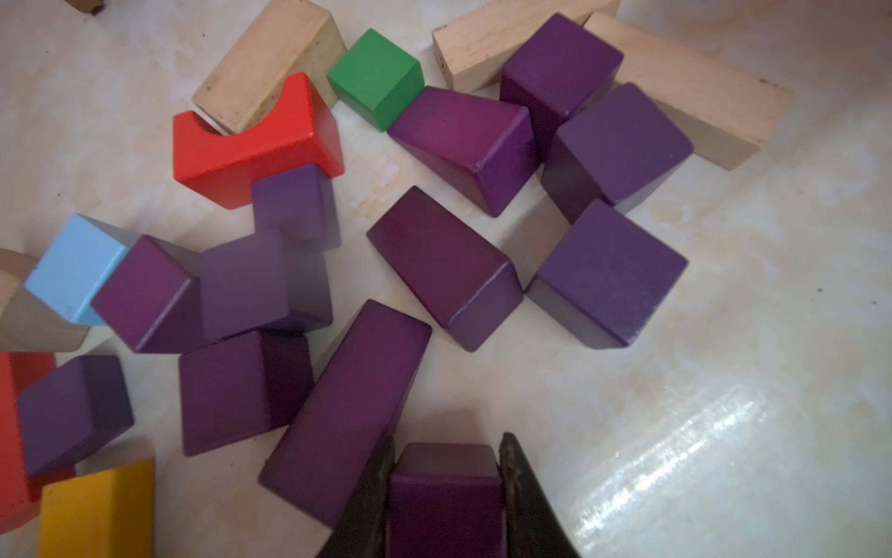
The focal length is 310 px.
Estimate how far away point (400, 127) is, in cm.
13.5
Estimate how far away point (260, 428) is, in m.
0.09
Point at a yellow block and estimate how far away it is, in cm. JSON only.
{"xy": [97, 512], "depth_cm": 10.5}
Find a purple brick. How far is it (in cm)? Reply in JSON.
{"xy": [456, 272], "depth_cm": 10.2}
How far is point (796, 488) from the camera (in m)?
0.10
